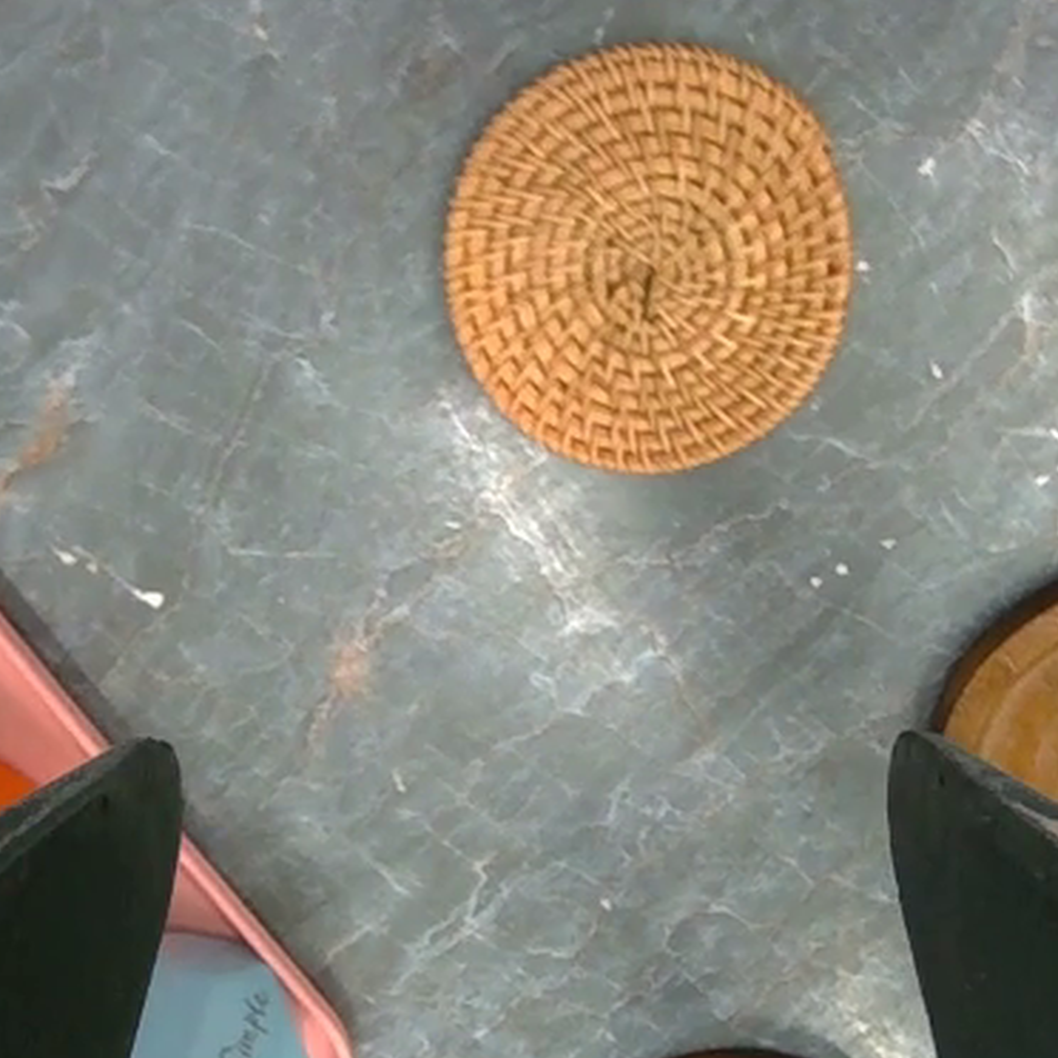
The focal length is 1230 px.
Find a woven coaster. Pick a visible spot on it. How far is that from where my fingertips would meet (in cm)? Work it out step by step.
Where the fingertips would meet: at (526, 758), depth ~ 14.9 cm
Woven coaster: at (647, 254), depth ~ 29.0 cm
Forward = object depth - fingertip depth = 29.0 - 14.9 = 14.1 cm
Right of the fingertips ~ 2.7 cm
Down from the fingertips ~ -10.1 cm
Total distance = sqrt(forward**2 + right**2 + down**2) = sqrt(14.1**2 + 2.7**2 + (-10.1)**2) = 17.6 cm
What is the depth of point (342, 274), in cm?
29.9
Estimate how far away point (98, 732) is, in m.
0.34
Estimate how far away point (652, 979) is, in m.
0.38
